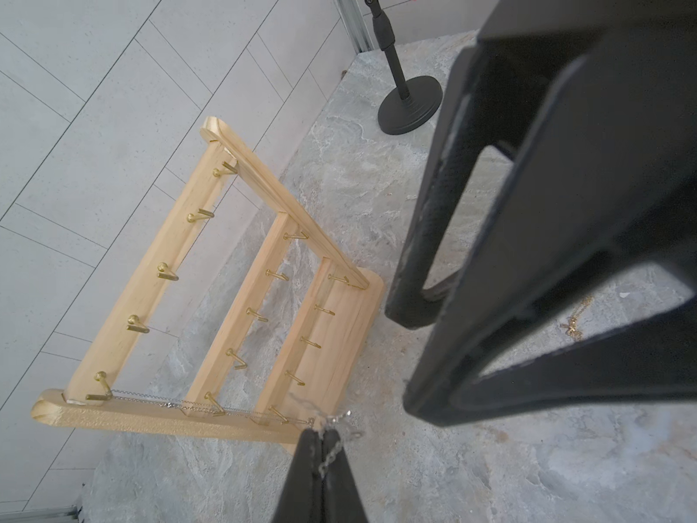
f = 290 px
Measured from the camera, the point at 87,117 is 0.428 m away.
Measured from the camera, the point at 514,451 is 0.274 m away.
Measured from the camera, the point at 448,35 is 0.618 m away.
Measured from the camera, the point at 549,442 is 0.267 m away.
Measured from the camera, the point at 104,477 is 0.500 m away.
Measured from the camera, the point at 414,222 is 0.094 m away.
